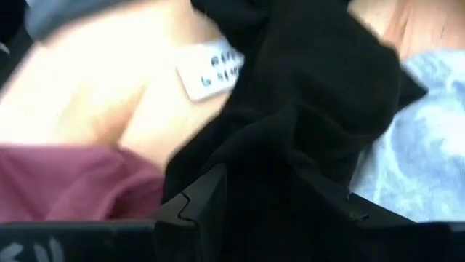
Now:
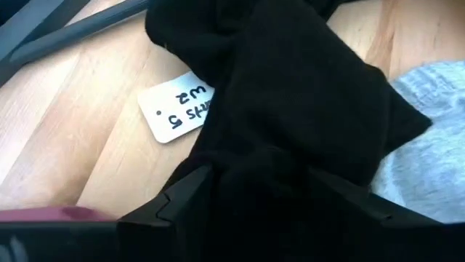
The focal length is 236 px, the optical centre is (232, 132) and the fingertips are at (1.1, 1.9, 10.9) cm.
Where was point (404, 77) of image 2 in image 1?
[410, 61]
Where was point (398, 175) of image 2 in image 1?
[396, 142]
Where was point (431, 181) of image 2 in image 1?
[423, 147]
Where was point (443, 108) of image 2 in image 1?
[439, 87]
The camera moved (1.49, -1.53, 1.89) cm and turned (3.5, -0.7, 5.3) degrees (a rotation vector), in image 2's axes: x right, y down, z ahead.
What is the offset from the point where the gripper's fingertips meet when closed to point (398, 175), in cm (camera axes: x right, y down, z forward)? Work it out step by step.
In image 1: (396, 142)
Lens distortion: small
With the camera's turn undone = (396, 142) rotated by (-3.5, 0.7, -5.3) degrees = (402, 141)
Shift in y = 141 − 175 = -34 px
Pixels from centre = 141 − 132 = 9 px
Depth = (focal length × move down − pixels from centre × move ahead) / shift = (236 × (-1.53) − 9 × 1.89) / (-34) = (-361.08 − 17.01) / (-34) = -378.09 / (-34) = 11.1 cm
Right of the camera = (x − centre x) × depth / focal length = (398 − 232) × 11.1 / 236 = 7.8 cm
Down from the camera = (y − centre y) × depth / focal length = (175 − 132) × 11.1 / 236 = 2.0 cm
From the fingertips = (right, down, depth) − fingertips = (7.8, 2.0, 11.1) − (1.1, 1.9, 10.9) = (6.7, 0.1, 0.2) cm
Between the fingers? no
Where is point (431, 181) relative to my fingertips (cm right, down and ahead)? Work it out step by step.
In image 1: (423, 147)
Lens distortion: small
With the camera's turn undone = (423, 147) rotated by (-3.5, 0.7, -5.3) degrees = (430, 144)
Shift in y = 144 − 181 = -37 px
Pixels from centre = 144 − 132 = 12 px
Depth = (focal length × move down − pixels from centre × move ahead) / shift = (236 × (-1.53) − 12 × 1.89) / (-37) = (-361.08 − 22.68) / (-37) = -383.76 / (-37) = 10.4 cm
Right of the camera = (x − centre x) × depth / focal length = (431 − 232) × 10.4 / 236 = 8.8 cm
Down from the camera = (y − centre y) × depth / focal length = (181 − 132) × 10.4 / 236 = 2.2 cm
From the fingertips = (right, down, depth) − fingertips = (8.8, 2.2, 10.4) − (1.1, 1.9, 10.9) = (7.7, 0.3, -0.5) cm
Between the fingers? no
